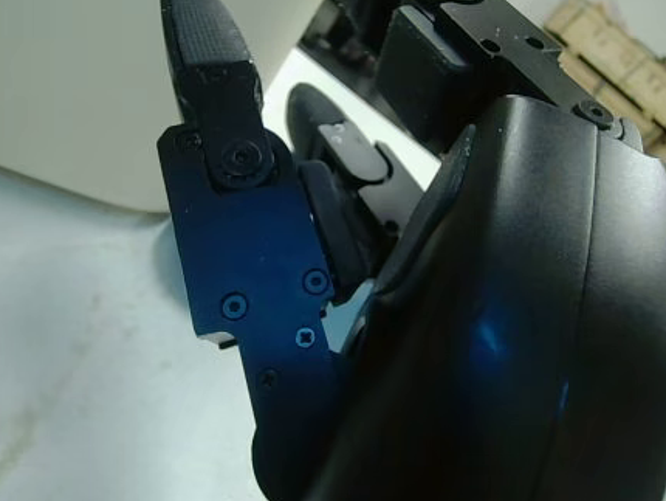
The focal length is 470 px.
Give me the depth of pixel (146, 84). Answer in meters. 0.180 m
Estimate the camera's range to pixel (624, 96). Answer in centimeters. 257.2 cm
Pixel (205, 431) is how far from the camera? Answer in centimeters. 18.1 cm
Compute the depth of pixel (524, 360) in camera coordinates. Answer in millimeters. 52 mm
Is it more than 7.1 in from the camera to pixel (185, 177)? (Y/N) N
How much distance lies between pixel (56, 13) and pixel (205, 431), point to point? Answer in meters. 0.157 m
